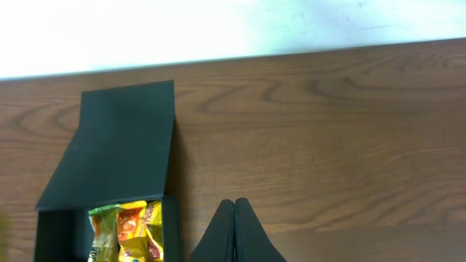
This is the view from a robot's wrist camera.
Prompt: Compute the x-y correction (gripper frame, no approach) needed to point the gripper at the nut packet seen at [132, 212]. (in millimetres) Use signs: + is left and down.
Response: [+166, +216]

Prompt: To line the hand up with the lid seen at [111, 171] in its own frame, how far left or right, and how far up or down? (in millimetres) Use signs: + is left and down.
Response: [+202, +155]

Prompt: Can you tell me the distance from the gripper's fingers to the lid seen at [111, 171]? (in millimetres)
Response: 361

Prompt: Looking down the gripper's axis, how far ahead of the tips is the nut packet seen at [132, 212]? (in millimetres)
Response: 225

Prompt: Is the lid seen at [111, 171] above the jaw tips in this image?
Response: yes

